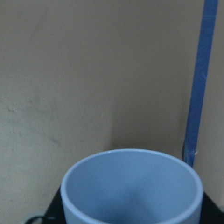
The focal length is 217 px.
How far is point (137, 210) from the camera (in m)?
0.157
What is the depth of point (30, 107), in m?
0.172
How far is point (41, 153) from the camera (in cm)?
17.7
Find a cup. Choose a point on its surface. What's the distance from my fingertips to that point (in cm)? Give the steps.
Where the fingertips would meet: at (127, 190), depth ≈ 16.0 cm
Cup: at (132, 193), depth ≈ 15.8 cm
Ahead = object depth - fingertip depth = 15.8 - 16.0 = -0.2 cm
Right of the fingertips ≈ 0.4 cm
Down from the fingertips ≈ 0.2 cm
Straight-line distance = sqrt(ahead^2 + right^2 + down^2) = sqrt((-0.2)^2 + 0.4^2 + 0.2^2) = 0.5 cm
